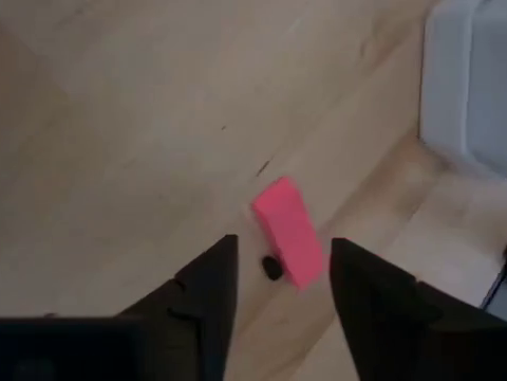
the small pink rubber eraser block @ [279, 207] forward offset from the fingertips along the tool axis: 0.04 m.
